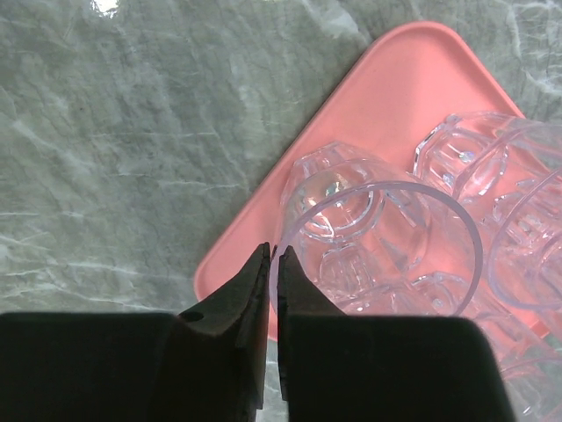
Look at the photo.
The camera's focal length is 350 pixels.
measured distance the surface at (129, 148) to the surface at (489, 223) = 23.5cm.
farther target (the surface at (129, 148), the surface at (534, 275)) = The surface at (534, 275).
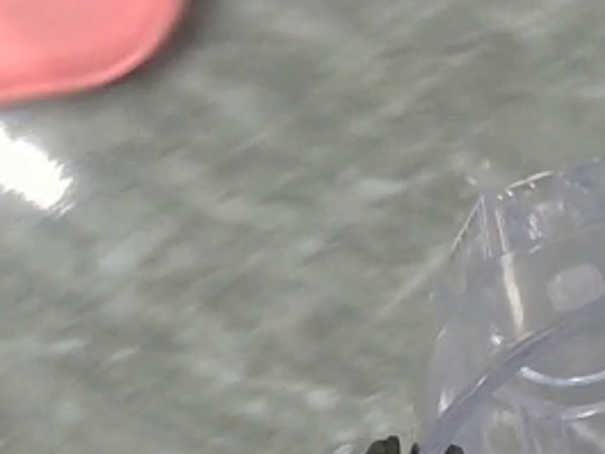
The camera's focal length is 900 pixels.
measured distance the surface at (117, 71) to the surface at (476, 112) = 9.5cm.
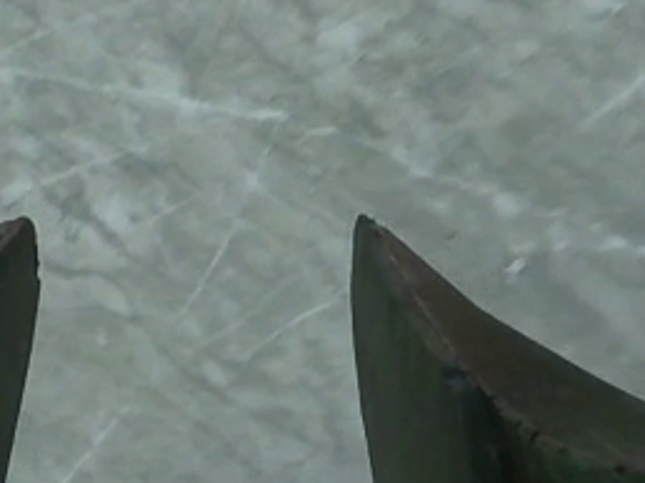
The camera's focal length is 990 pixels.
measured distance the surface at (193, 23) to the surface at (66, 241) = 7.6cm.
